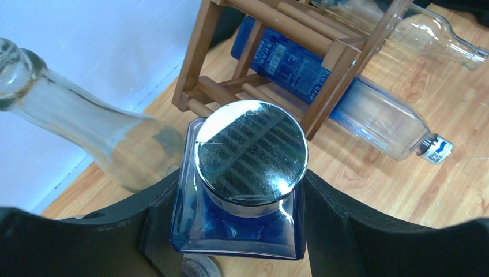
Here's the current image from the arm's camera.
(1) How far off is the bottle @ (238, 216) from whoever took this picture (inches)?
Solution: The z-distance from the camera to the bottle @ (238, 216) is 4.2 inches.
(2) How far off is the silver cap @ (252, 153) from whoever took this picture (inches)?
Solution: The z-distance from the camera to the silver cap @ (252, 153) is 3.7 inches.
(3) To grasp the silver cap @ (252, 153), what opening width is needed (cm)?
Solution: To fit around the silver cap @ (252, 153), the fingers should spread 4.2 centimetres.
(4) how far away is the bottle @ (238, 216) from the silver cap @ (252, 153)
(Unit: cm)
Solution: A straight line from the silver cap @ (252, 153) to the bottle @ (238, 216) would be 3.0 centimetres long.
